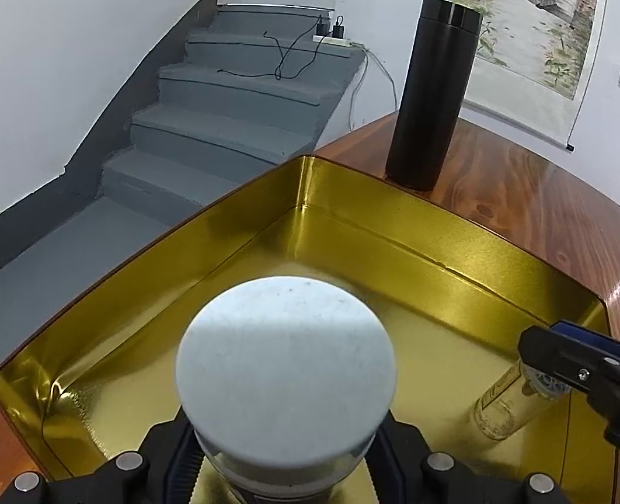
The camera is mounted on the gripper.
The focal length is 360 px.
Question: What distance is pixel (322, 468) from the camera at?
Answer: 6.5 centimeters

Question: what is distance of pixel (142, 142) to the camera
Answer: 162.2 centimeters

Question: Answer this for the image: pixel (87, 423) closer to the camera than pixel (445, 100)?
Answer: yes

Question: How far off is pixel (68, 257) from whoever took this picture?
Answer: 126.4 centimeters

Question: As seen in the photo, which lies farther from the camera: pixel (184, 290) or pixel (12, 299)?
Answer: pixel (12, 299)

